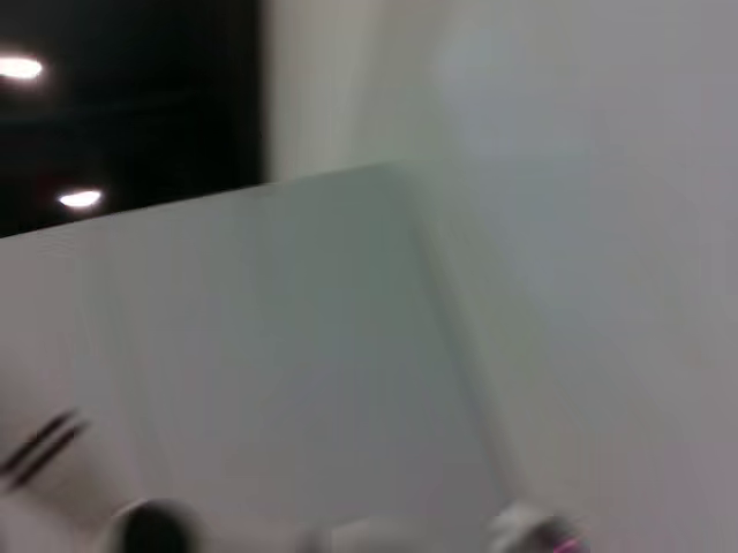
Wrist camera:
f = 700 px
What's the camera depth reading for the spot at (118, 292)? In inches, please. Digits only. 58.6
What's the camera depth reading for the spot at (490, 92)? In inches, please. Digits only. 42.9
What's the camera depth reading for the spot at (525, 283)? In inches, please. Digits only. 44.9
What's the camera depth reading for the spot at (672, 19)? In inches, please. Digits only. 26.9
